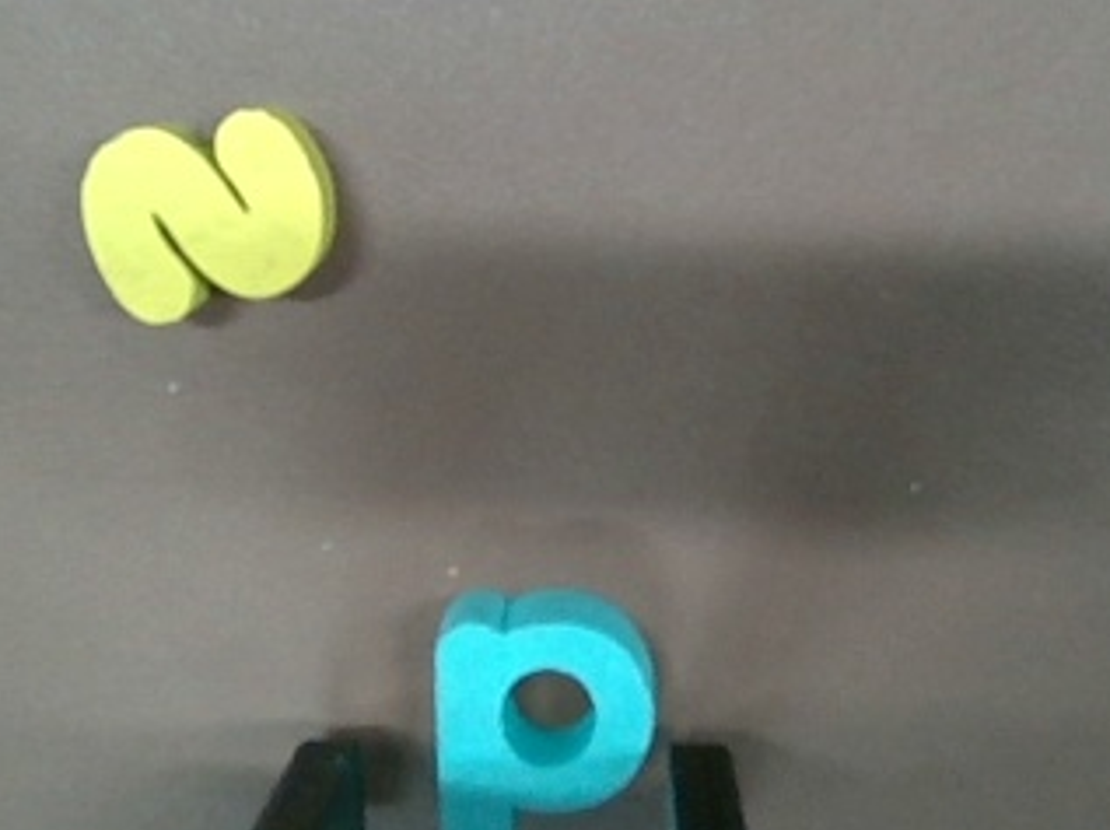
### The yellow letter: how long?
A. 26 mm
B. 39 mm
A.

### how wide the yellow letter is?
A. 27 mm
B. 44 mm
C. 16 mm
C.

